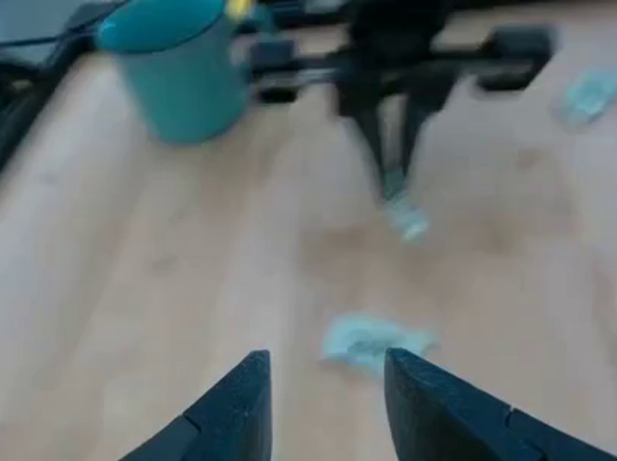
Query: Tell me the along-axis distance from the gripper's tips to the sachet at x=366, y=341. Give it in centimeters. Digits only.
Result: 17.2
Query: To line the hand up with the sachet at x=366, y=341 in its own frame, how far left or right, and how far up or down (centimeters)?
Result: right 4.2; down 8.2
